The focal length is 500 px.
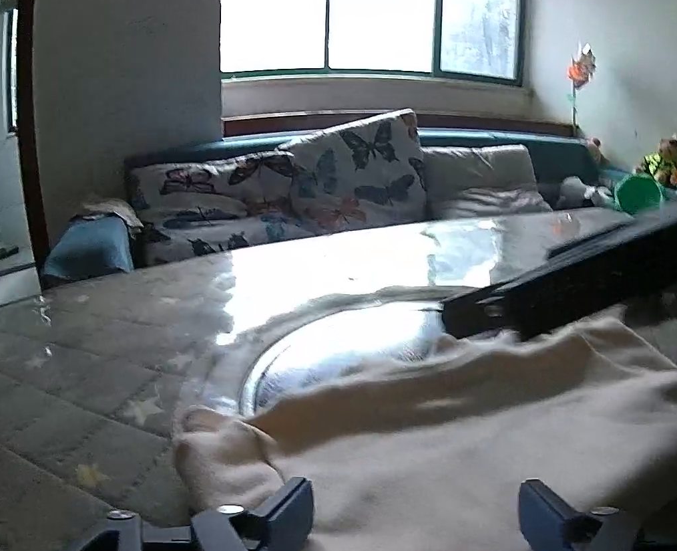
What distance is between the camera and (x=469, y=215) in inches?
75.48

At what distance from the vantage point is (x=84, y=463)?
0.760ft

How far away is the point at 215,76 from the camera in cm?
191.0

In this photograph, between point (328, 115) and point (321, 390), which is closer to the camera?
point (321, 390)

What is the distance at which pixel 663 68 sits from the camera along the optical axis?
204.8cm

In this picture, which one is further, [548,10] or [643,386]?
[548,10]

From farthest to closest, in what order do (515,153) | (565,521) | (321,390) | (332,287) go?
(515,153)
(332,287)
(321,390)
(565,521)

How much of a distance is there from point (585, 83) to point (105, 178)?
260.4 centimetres

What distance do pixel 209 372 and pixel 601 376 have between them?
0.799 ft

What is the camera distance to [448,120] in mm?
2553

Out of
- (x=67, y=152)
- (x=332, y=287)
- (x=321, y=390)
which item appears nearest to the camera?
(x=321, y=390)

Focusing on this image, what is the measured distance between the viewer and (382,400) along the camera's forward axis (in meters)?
0.246

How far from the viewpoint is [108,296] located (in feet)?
1.530

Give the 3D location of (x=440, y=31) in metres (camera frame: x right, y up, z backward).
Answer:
(0.573, 1.577, -2.848)

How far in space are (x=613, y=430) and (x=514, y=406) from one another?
57 mm

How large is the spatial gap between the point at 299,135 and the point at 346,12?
1.159 meters

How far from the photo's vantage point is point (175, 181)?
5.670ft

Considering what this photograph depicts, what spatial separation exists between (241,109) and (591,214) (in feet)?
7.027

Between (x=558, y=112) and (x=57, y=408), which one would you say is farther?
(x=558, y=112)

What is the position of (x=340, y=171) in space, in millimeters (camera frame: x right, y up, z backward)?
(2, 402, -1899)

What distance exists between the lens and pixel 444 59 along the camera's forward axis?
2.934 meters

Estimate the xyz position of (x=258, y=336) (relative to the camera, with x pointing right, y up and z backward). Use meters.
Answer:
(-0.060, -0.043, -0.362)

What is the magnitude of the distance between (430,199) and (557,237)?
1465 mm
